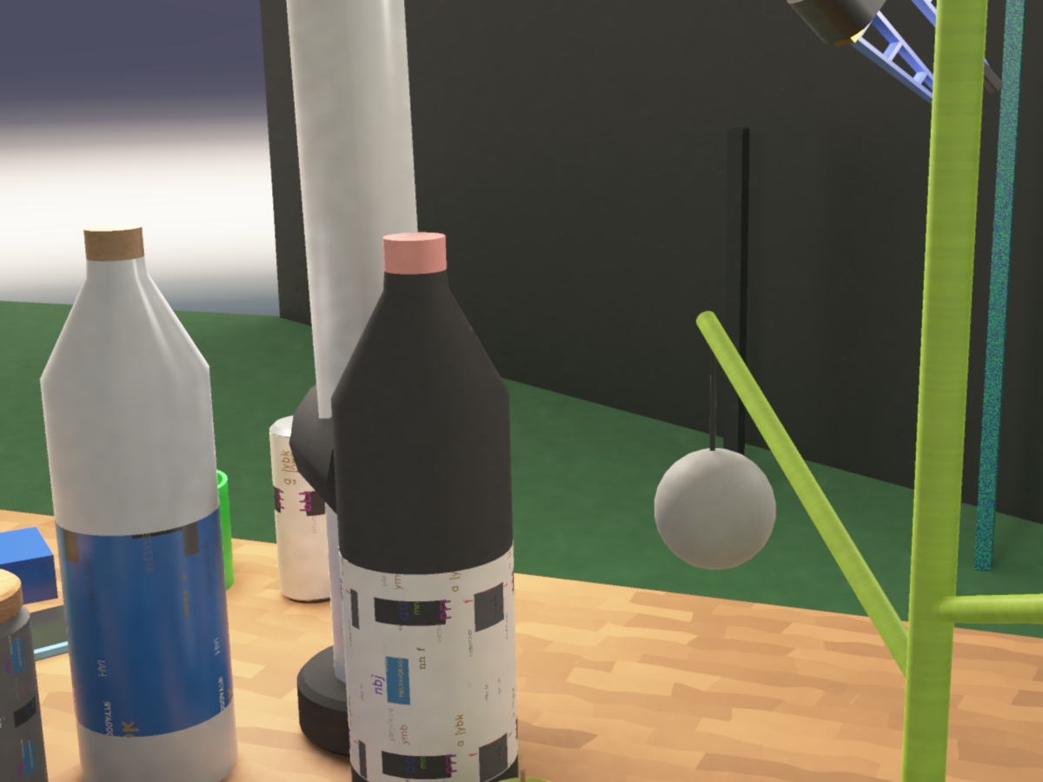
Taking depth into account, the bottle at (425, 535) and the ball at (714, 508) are eighteen centimetres apart.
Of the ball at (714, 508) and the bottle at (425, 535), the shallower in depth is the ball.
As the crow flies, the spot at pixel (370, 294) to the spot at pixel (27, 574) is forty-five centimetres.
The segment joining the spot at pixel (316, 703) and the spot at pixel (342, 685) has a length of two centimetres.
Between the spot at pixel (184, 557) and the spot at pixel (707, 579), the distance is two hundred twenty-seven centimetres.
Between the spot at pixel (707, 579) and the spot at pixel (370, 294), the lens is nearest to the spot at pixel (370, 294).
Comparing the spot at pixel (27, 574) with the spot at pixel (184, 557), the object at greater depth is the spot at pixel (27, 574).
